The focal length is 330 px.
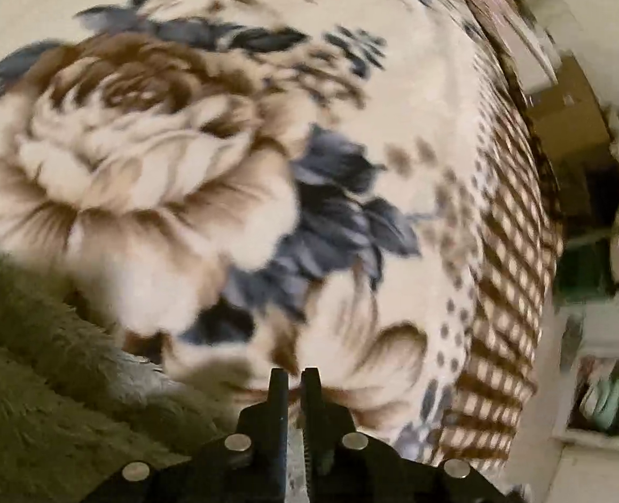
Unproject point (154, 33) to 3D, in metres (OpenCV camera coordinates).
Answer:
(-0.102, -0.154, 0.168)

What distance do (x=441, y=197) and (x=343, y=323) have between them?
13.9 cm

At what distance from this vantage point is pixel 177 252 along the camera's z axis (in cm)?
15.2

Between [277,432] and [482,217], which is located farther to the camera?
[482,217]

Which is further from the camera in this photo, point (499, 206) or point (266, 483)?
point (499, 206)

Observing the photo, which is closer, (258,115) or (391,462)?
(391,462)

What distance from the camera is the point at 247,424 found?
77 mm

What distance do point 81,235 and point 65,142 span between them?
57 millimetres

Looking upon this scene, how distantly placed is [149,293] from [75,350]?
0.05 m

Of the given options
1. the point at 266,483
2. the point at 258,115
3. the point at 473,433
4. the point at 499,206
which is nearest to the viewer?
the point at 266,483

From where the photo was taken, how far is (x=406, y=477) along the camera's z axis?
0.06 m

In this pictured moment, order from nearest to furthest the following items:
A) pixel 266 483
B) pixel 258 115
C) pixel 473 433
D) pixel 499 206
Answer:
pixel 266 483, pixel 258 115, pixel 473 433, pixel 499 206

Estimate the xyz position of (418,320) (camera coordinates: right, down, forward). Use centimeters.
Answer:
(7.8, 4.7, 21.7)

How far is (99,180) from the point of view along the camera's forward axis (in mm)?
141

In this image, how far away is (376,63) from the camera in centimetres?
25.1

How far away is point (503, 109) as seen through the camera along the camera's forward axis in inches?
14.05

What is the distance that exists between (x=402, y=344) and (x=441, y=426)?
0.08 meters

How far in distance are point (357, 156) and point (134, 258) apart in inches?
6.13

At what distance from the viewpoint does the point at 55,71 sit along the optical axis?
13.1 cm

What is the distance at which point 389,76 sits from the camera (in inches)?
10.00

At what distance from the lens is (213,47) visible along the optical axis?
7.35 inches

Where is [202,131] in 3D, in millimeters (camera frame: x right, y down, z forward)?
(-61, -72, 174)

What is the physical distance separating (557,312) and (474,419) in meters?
1.89
